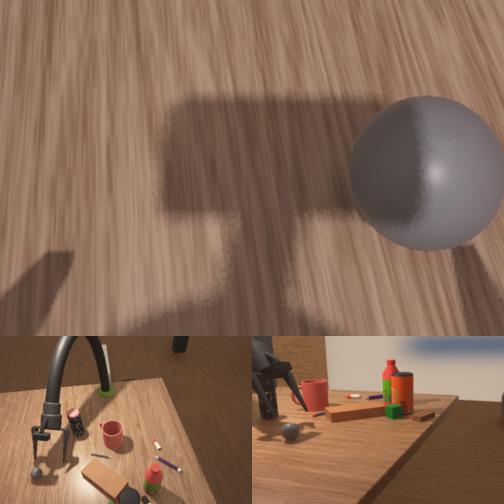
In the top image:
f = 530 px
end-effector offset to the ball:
3.8 cm right, 1.5 cm up, 3.0 cm forward.
